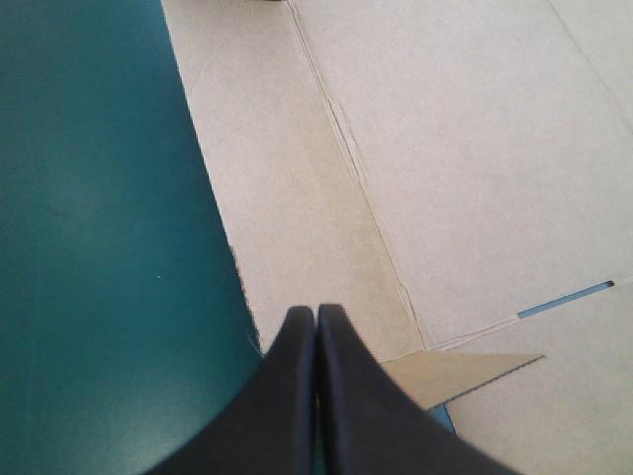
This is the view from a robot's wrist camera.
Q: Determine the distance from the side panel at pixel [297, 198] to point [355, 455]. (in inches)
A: 10.5
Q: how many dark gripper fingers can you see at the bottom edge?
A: two, side by side
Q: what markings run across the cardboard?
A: it has straight crease lines where it folds.
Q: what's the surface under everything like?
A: it's a smooth, dark teal surface.
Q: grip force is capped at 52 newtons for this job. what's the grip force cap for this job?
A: 52 newtons
